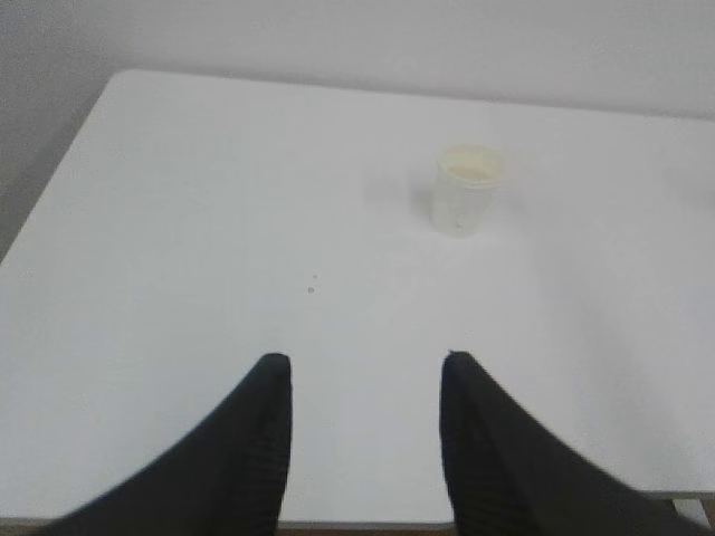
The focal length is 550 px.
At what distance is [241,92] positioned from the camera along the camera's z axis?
2.122ft

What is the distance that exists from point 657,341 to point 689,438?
0.278 ft

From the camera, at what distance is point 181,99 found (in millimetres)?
620

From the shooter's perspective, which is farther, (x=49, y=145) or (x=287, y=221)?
(x=49, y=145)

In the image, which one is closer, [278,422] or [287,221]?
[278,422]

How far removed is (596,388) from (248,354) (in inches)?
9.89

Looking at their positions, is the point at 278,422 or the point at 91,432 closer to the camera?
the point at 278,422

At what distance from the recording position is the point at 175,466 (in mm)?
77

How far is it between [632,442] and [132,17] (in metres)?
0.63

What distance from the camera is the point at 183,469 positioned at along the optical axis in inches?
2.98

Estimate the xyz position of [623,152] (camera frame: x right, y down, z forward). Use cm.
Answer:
(31.0, -11.4, 64.6)

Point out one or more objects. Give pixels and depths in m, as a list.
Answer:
- paper cup (467, 192): 0.467 m

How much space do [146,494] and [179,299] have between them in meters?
0.36

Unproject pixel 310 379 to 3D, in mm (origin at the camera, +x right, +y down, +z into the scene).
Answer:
(-33, 89, 379)

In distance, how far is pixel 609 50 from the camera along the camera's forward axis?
0.68m

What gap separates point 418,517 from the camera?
0.32 metres

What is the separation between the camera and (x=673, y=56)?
2.274 ft

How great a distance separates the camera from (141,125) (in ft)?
1.89
